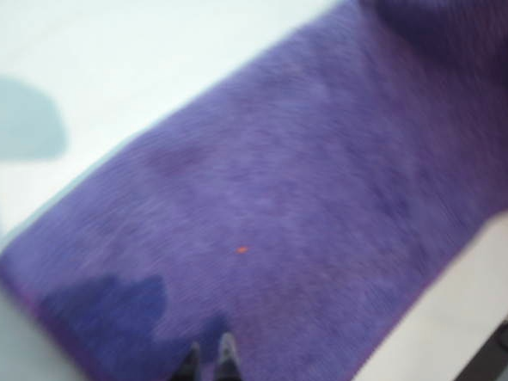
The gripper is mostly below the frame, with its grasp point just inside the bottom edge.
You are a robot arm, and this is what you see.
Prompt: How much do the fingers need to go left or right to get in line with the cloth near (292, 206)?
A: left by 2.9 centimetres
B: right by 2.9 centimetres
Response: B

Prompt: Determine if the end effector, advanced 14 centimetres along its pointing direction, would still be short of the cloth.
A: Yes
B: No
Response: B

